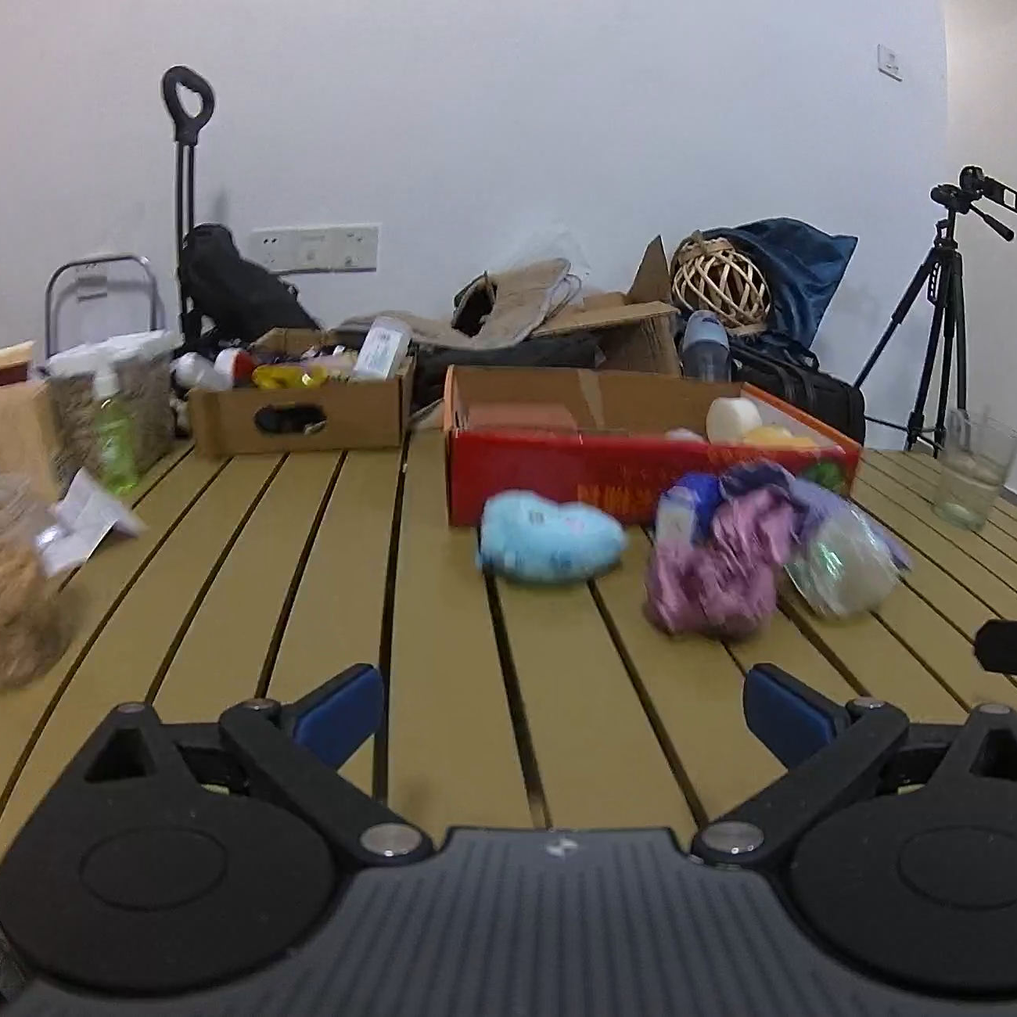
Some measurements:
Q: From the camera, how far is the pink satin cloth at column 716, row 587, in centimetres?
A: 29.3 cm.
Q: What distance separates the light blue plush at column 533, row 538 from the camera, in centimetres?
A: 32.8 cm.
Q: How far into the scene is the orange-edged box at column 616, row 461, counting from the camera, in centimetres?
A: 39.5 cm.
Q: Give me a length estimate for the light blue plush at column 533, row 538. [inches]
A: 3.3 in.
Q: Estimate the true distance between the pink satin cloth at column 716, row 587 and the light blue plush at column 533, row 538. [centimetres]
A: 10.5 cm.
